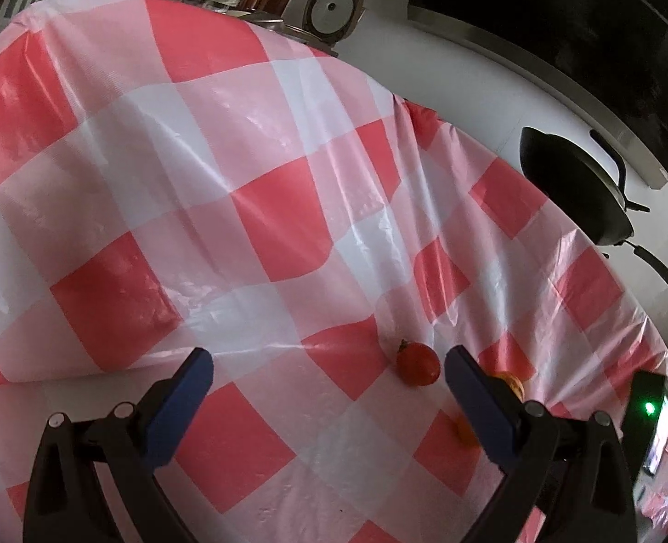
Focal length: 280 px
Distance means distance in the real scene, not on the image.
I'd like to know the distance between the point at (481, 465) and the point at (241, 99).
0.287 m

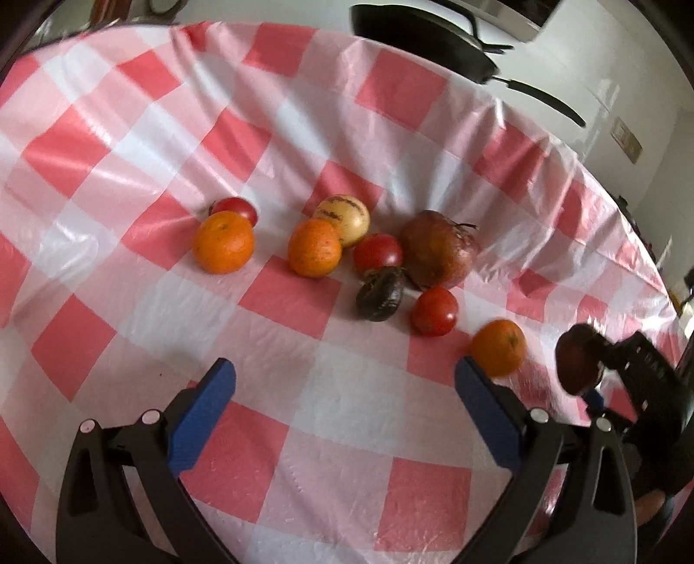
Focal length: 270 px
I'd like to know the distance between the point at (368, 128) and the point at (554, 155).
0.159 m

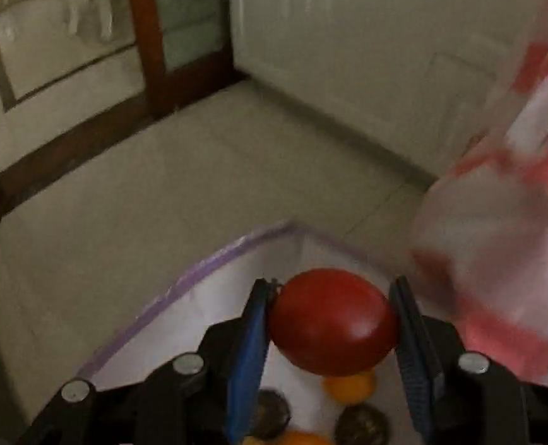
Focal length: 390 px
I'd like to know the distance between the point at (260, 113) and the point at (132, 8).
0.602 m

